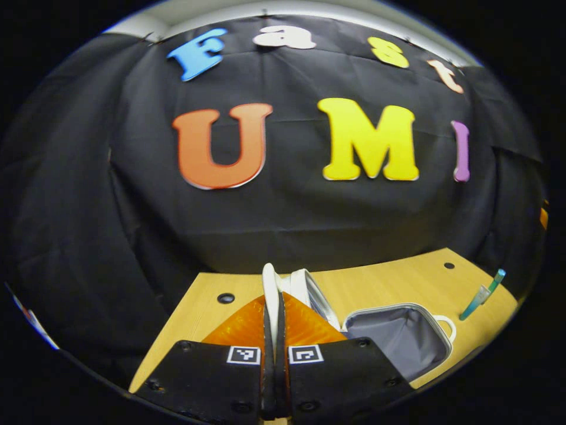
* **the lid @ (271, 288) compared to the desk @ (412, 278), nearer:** The lid
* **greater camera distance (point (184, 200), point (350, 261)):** Point (350, 261)
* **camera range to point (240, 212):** 20.9 inches
